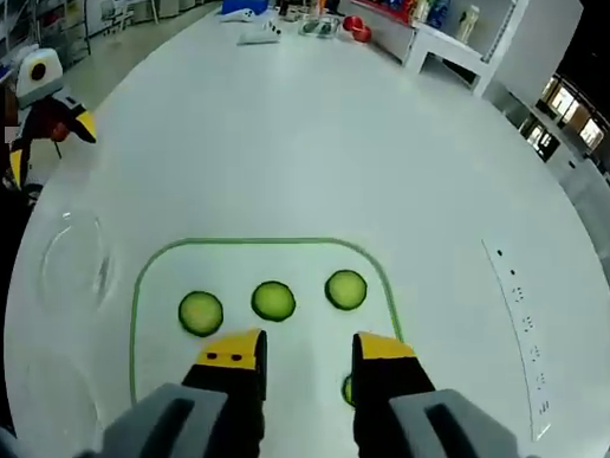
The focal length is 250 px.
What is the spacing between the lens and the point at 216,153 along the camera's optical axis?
26.0cm

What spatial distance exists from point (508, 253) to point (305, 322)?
0.291m

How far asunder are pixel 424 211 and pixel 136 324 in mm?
306

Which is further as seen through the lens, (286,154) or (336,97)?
(336,97)

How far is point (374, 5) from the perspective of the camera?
641 mm

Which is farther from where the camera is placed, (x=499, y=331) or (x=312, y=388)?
(x=499, y=331)

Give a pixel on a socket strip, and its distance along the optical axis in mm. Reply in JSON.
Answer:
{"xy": [512, 303], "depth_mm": 214}

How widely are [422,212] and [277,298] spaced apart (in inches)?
7.53

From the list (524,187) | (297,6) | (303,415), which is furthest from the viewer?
(297,6)

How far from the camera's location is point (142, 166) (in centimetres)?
23.2

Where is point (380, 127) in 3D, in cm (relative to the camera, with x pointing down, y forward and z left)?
(-15.7, 35.2, -11.6)

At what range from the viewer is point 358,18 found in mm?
622

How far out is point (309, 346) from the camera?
0.164 meters

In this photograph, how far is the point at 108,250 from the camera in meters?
0.175

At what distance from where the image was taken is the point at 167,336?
147mm

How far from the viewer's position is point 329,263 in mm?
204

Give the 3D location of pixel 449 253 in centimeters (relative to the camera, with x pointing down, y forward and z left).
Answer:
(2.9, 23.8, -15.6)

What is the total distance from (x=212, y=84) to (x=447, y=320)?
46.6 centimetres

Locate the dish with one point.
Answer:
[73,263]

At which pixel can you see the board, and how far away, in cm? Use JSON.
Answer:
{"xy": [276, 266], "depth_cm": 19.4}
